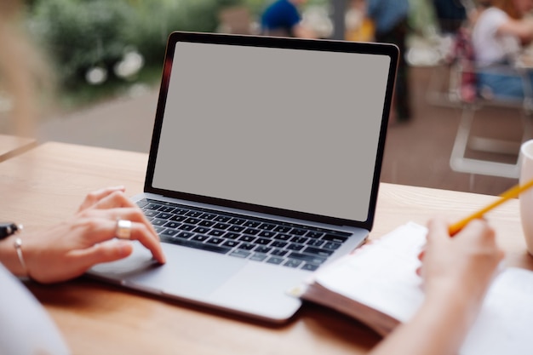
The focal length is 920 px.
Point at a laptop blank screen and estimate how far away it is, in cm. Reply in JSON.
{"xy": [272, 127], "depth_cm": 114.1}
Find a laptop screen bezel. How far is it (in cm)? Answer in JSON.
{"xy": [274, 44], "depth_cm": 115.1}
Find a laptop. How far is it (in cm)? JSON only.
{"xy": [260, 167], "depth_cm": 113.9}
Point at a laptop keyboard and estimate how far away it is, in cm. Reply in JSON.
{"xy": [243, 234], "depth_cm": 106.1}
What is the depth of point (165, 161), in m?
1.185
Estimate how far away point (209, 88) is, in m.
1.178
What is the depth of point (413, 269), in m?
0.946
